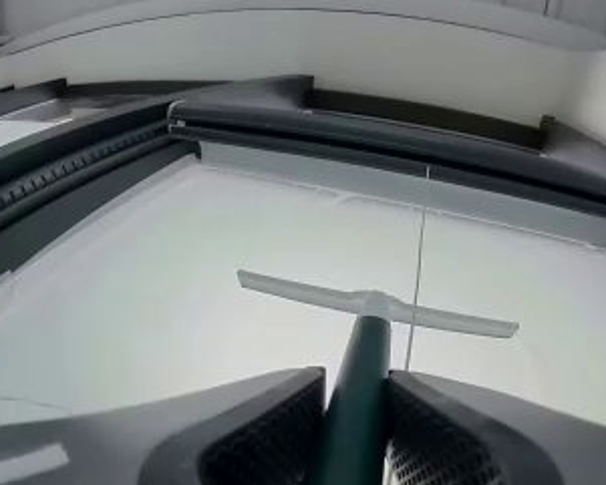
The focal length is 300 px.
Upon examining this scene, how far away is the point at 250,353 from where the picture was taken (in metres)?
0.229

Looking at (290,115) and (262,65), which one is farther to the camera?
(262,65)

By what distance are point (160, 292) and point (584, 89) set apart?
42.64 inches

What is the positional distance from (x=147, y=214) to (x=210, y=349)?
24.4 cm

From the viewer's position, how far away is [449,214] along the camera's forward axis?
1.305 ft

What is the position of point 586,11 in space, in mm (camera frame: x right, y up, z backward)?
(1096, 957, -702)

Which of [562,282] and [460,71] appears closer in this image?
[562,282]

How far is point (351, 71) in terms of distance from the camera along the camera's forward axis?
99.5 centimetres

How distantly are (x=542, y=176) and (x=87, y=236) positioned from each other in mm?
571

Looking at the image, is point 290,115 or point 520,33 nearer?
point 290,115

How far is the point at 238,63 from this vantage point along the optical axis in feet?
3.738

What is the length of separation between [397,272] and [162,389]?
0.235 meters

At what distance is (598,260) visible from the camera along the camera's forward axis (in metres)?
0.305

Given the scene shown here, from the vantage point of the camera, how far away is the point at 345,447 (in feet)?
0.287

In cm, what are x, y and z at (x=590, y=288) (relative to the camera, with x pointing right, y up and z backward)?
(33.8, -6.1, -26.4)

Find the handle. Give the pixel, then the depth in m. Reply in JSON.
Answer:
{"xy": [347, 479], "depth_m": 0.074}

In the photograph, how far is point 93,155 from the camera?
36.4 centimetres

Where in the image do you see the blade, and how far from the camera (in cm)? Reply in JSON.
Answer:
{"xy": [377, 306], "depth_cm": 16.1}

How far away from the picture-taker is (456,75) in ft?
2.825
